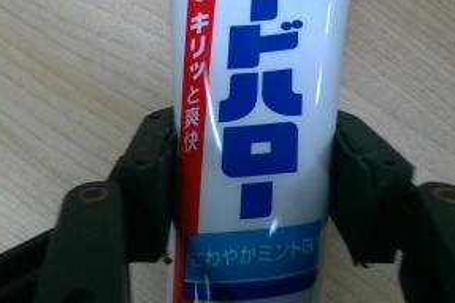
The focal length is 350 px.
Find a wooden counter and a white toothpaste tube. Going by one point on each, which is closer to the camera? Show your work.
Wooden counter: pixel (0, 42), depth ≈ 11.7 cm
White toothpaste tube: pixel (263, 73), depth ≈ 8.4 cm
Compare the depths: 8.4 < 11.7
Closer: white toothpaste tube
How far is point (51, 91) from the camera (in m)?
0.115
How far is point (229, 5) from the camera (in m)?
0.090
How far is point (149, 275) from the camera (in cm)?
11.0
